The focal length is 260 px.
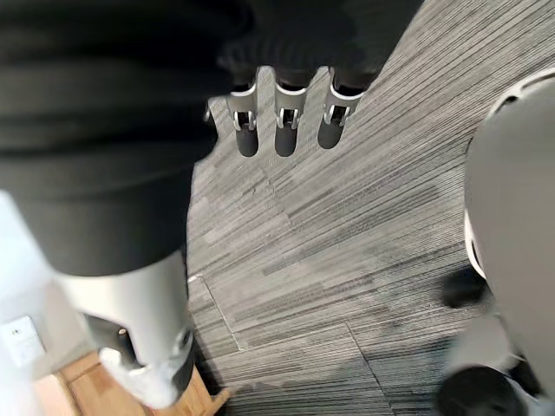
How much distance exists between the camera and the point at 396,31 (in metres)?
0.070

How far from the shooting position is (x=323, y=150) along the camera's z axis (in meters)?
0.628

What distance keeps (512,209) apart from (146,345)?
21.3cm

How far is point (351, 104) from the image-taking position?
12.8cm

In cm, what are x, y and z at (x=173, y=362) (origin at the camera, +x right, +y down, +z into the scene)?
(-3.2, 4.8, 8.7)

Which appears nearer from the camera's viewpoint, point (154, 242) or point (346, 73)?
point (154, 242)

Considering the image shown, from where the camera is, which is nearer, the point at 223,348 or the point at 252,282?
the point at 252,282

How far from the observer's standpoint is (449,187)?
510 millimetres

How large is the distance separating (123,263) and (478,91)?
610 mm

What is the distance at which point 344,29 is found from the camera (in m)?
0.065

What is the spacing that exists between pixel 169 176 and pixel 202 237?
2.976 feet

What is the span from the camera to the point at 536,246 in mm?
153

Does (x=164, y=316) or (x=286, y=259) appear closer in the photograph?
(x=164, y=316)

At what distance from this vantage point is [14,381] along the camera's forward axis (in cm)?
84.2

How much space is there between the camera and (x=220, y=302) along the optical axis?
95.3 cm

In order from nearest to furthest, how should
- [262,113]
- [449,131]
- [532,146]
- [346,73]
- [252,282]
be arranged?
1. [346,73]
2. [532,146]
3. [449,131]
4. [262,113]
5. [252,282]

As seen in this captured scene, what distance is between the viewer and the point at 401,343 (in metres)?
0.623

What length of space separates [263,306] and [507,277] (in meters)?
0.738

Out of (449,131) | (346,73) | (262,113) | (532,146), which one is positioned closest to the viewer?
(346,73)

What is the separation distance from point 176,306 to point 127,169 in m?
0.046

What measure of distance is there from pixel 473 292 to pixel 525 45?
1.465 feet

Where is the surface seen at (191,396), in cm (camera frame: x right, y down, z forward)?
(-28.0, 62.9, 92.1)

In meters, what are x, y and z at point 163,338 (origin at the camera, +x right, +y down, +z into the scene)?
(-0.033, 0.037, 0.080)
